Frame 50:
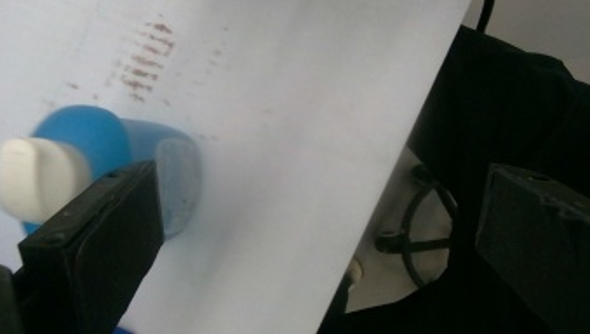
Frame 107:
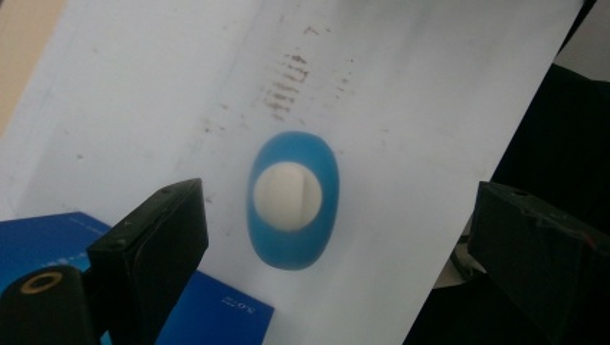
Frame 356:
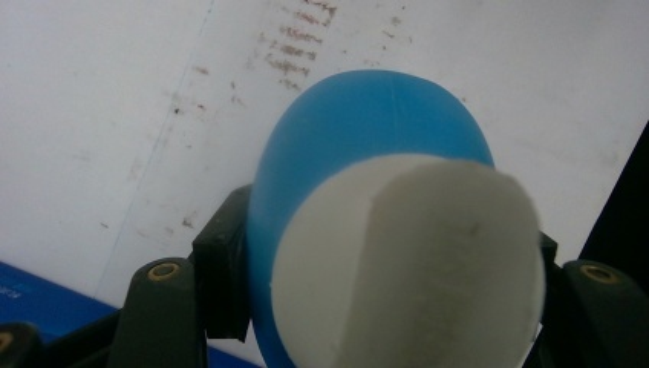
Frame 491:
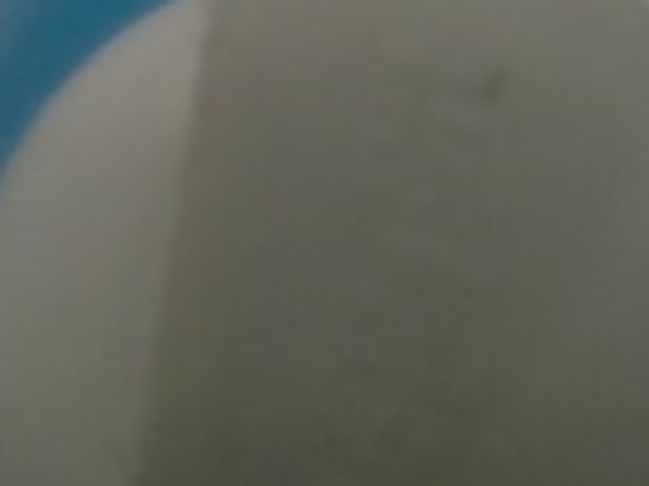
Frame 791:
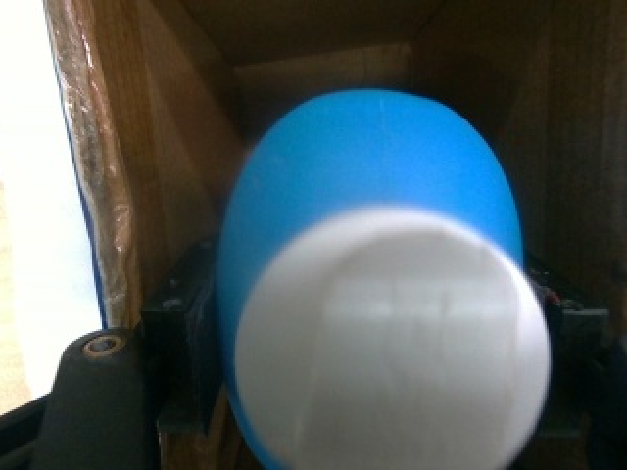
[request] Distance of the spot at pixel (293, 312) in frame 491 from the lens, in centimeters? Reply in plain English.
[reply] The spot at pixel (293, 312) in frame 491 lies at roughly 6.1 cm from the camera.
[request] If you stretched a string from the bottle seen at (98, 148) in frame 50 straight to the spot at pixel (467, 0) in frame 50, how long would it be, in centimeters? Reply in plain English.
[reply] The bottle seen at (98, 148) in frame 50 and the spot at pixel (467, 0) in frame 50 sit about 33.0 cm from each other.
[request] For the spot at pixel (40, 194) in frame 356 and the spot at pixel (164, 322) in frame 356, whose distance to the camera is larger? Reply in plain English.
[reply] Of the spot at pixel (40, 194) in frame 356 and the spot at pixel (164, 322) in frame 356, the one with the larger depth is the spot at pixel (40, 194) in frame 356.
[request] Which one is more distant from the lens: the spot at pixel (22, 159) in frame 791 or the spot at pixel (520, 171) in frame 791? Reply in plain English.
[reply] Between the spot at pixel (22, 159) in frame 791 and the spot at pixel (520, 171) in frame 791, the greater distance from the camera belongs to the spot at pixel (22, 159) in frame 791.
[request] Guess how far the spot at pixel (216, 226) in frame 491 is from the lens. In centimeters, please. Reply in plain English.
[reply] From the lens, the spot at pixel (216, 226) in frame 491 is about 6.1 cm away.
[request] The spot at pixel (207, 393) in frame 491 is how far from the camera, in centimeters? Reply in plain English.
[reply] Measured from the camera, the spot at pixel (207, 393) in frame 491 is 6.1 cm away.
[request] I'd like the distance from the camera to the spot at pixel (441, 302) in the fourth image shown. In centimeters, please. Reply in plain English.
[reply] In camera coordinates, the spot at pixel (441, 302) in the fourth image shown has a depth of 6.3 cm.
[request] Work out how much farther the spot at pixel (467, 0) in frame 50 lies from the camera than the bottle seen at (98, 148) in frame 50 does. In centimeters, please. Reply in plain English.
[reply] The camera's distance to the spot at pixel (467, 0) in frame 50 is greater than its distance to the bottle seen at (98, 148) in frame 50 by 17.7 cm.
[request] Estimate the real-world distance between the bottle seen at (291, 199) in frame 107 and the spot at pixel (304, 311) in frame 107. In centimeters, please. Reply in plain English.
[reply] Between the bottle seen at (291, 199) in frame 107 and the spot at pixel (304, 311) in frame 107, the distance is 24.4 cm.
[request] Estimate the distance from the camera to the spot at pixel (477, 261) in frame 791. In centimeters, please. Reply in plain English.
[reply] The depth of the spot at pixel (477, 261) in frame 791 is 6.1 cm.
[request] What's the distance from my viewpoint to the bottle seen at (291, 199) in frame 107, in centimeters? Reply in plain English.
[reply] In camera coordinates, the bottle seen at (291, 199) in frame 107 has a depth of 14.1 cm.
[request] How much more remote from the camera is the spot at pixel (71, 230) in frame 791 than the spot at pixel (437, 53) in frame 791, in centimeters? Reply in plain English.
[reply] The depth offset of the spot at pixel (71, 230) in frame 791 relative to the spot at pixel (437, 53) in frame 791 is 6.8 cm.
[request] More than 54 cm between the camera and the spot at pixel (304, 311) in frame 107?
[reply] No.
